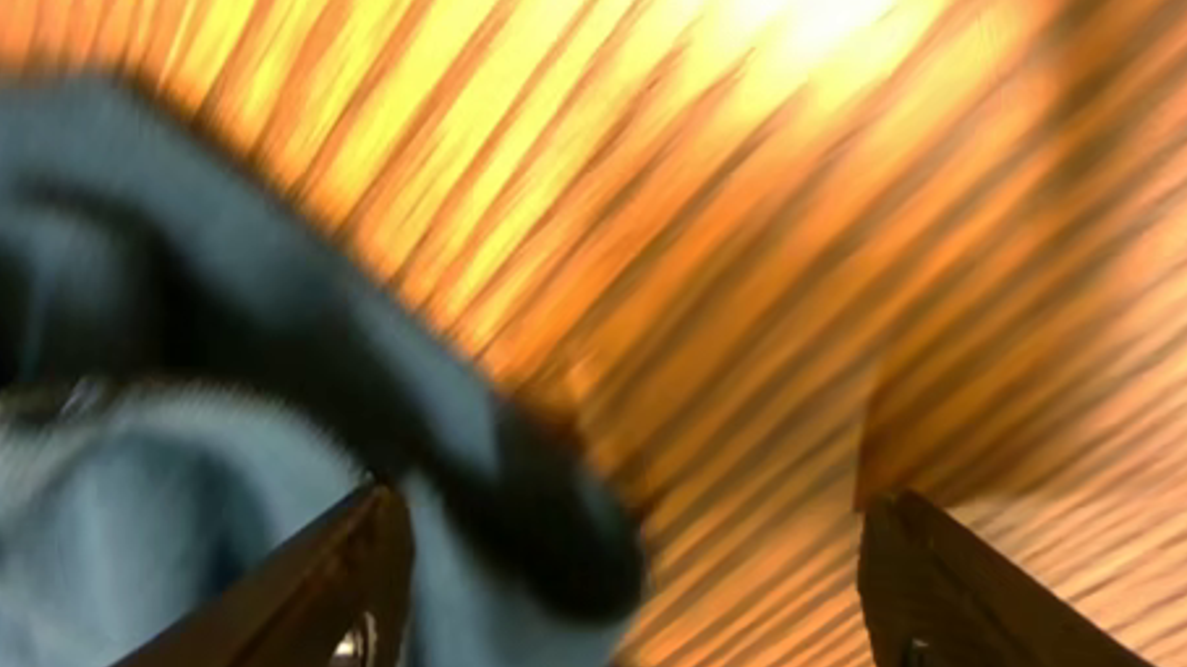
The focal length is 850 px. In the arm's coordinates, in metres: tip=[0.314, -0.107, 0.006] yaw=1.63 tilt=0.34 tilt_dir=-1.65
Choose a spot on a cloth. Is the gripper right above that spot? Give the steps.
Cloth: at (121, 372)
Going straight down, the gripper lands at: (672, 451)
Gap right in the image ≈ -0.077 m
Gap up in the image ≈ 0.004 m
Image right, in the arm's axes = (cos(yaw), sin(yaw)) = (cos(1.63), sin(1.63)) = (-0.059, 0.998)
Image up, in the arm's axes = (-sin(yaw), cos(yaw)) = (-0.998, -0.059)
Move = gap right × image right + gap up × image up = -0.077 × (-0.059, 0.998) + 0.004 × (-0.998, -0.059) = (0.001, -0.077) m
Goal = tip + move = (0.314, -0.107) + (0.001, -0.077) = (0.315, -0.184) m
Length of the move = √(0.001² + (-0.077)²) = 0.077 m
Lined up (within 0.02 m)? 0.077 ≥ 0.02, so no
